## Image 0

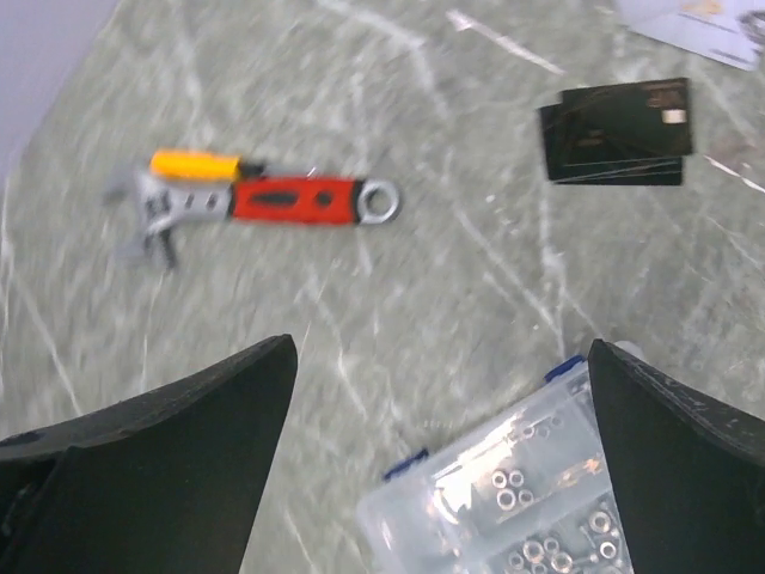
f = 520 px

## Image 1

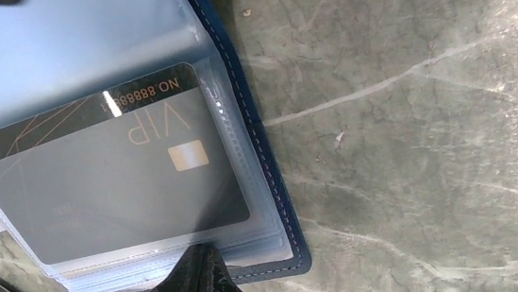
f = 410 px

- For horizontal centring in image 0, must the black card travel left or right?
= left
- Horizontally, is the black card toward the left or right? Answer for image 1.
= left
